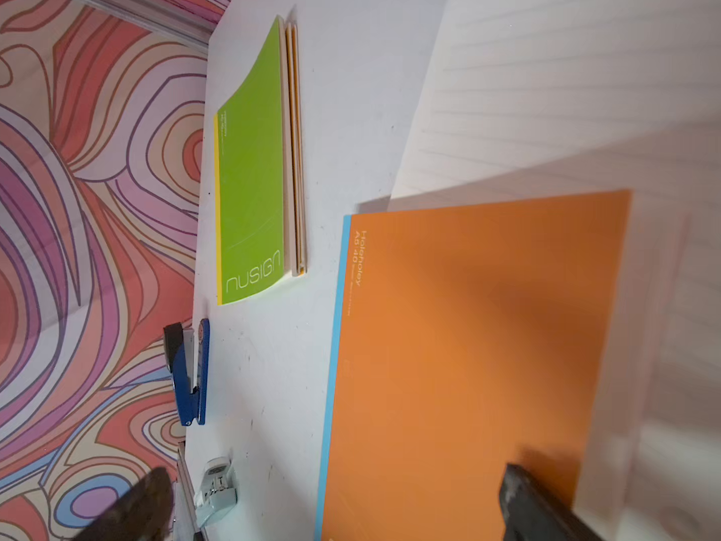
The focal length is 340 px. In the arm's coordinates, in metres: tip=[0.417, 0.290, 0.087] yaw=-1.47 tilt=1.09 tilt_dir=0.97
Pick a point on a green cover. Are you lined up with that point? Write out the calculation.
Green cover: pixel (248, 122)
Spot straight below the gripper: (467, 452)
Gap right in the image ~ -0.224 m
Gap up in the image ~ 0.239 m
Image right, in the arm's axes = (cos(yaw), sin(yaw)) = (cos(-1.47), sin(-1.47)) = (0.101, -0.995)
Image up, in the arm's axes = (-sin(yaw), cos(yaw)) = (0.995, 0.101)
Move = gap right * image right + gap up * image up = -0.224 * (0.101, -0.995) + 0.239 * (0.995, 0.101) = (0.215, 0.247) m
Goal = tip + move = (0.417, 0.290) + (0.215, 0.247) = (0.632, 0.537) m
Distance to move = sqrt(0.215**2 + 0.247**2) = 0.327 m
Lined up (within 0.02 m)? 0.327 >= 0.02, so no
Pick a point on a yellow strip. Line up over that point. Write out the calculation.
Yellow strip: pixel (218, 181)
Spot straight below the gripper: (467, 452)
Gap right in the image ~ -0.302 m
Gap up in the image ~ 0.209 m
Image right, in the arm's axes = (cos(yaw), sin(yaw)) = (cos(-1.47), sin(-1.47)) = (0.101, -0.995)
Image up, in the arm's axes = (-sin(yaw), cos(yaw)) = (0.995, 0.101)
Move = gap right * image right + gap up * image up = -0.302 * (0.101, -0.995) + 0.209 * (0.995, 0.101) = (0.177, 0.322) m
Goal = tip + move = (0.417, 0.290) + (0.177, 0.322) = (0.594, 0.612) m
Distance to move = sqrt(0.177**2 + 0.322**2) = 0.367 m
Lined up to begin with (within 0.02 m)? 0.367 >= 0.02, so no
